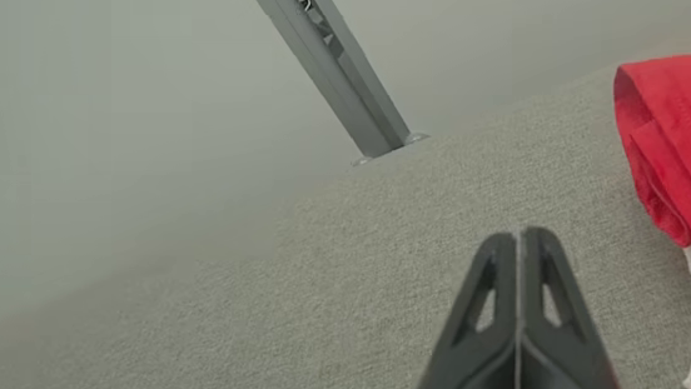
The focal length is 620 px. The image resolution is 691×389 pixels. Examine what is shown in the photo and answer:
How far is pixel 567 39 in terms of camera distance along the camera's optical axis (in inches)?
27.75

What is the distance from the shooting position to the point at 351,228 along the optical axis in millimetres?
426

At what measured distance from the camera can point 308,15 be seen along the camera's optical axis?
2.530 ft

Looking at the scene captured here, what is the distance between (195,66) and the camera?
82.2 centimetres

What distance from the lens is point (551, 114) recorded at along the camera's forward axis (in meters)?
0.417

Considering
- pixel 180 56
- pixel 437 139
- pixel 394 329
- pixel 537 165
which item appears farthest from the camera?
pixel 180 56

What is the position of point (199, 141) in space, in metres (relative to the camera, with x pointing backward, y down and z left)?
(-0.886, -0.070, 0.184)

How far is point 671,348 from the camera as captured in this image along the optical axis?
0.704ft

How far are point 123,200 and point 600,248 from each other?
0.815 meters

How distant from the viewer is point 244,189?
36.31 inches

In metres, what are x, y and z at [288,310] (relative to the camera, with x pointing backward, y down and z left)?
(-0.379, 0.067, 0.031)

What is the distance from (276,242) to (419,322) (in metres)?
0.187

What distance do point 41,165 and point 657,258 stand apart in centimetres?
88.9

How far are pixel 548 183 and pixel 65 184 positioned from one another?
0.800 metres

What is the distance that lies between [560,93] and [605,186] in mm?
159

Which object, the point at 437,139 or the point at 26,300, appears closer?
the point at 437,139

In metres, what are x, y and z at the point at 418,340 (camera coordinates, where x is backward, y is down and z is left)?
(-0.295, 0.069, -0.034)

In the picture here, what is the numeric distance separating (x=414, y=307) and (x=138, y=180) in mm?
704

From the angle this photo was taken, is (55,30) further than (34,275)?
No

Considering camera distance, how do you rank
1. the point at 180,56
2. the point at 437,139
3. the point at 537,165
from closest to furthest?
the point at 537,165, the point at 437,139, the point at 180,56

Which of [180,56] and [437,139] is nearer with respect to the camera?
[437,139]

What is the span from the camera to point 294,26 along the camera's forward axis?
77.1 cm

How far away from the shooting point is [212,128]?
87.0cm
